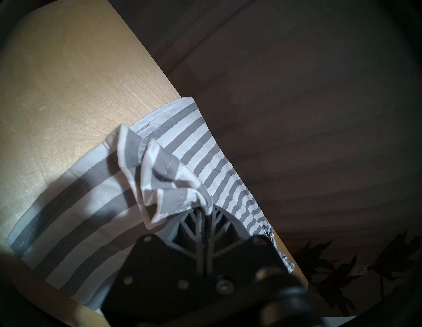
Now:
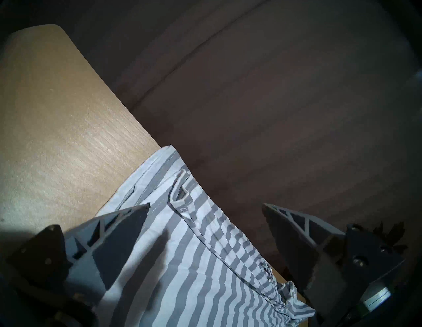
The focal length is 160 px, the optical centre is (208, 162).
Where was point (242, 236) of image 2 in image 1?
[247, 193]
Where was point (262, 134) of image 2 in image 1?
[304, 104]
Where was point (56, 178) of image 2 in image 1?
[91, 109]
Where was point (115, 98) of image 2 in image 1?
[146, 53]
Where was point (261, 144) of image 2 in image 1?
[301, 115]
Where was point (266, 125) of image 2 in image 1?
[309, 95]
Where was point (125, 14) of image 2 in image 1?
out of view
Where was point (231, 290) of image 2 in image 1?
hidden
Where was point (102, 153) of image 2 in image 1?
[129, 96]
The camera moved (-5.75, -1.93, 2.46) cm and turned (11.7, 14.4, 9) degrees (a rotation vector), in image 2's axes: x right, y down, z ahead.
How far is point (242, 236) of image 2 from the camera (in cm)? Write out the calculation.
Same point in image 1: (247, 193)
Lens distortion: small
Corrected for the turn = (247, 193) rotated by (-11.7, -14.4, -9) degrees = (214, 223)
Parallax in x = 214 - 242 = -28 px
Pixels from centre = 214 - 208 = 6 px
Depth = (focal length × move right - pixels from centre × move ahead) / parallax = (160 × (-5.75) - 6 × 2.46) / (-28) = (-920 - 14.76) / (-28) = -934.76 / (-28) = 33.4 cm
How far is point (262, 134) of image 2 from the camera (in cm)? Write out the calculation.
Same point in image 1: (304, 104)
Lens distortion: too large to triangulate
Depth ≈ 75.8 cm
